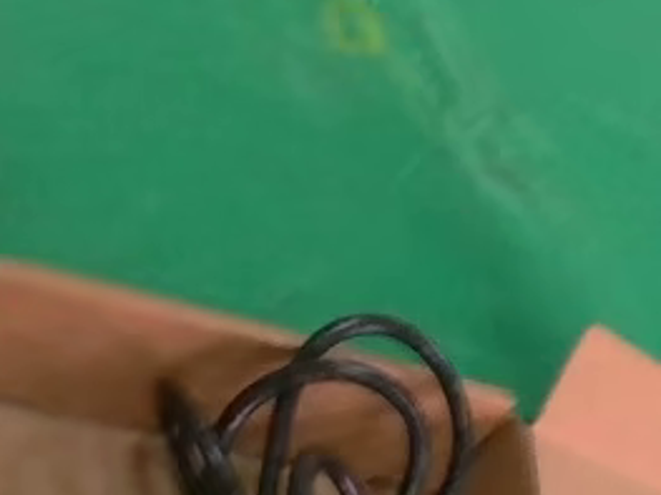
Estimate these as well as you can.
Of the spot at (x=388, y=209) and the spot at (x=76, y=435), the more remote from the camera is the spot at (x=388, y=209).
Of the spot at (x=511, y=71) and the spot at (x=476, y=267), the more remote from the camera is the spot at (x=511, y=71).
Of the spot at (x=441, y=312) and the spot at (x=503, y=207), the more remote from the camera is the spot at (x=503, y=207).
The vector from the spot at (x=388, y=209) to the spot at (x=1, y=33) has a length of 16.8 centimetres.
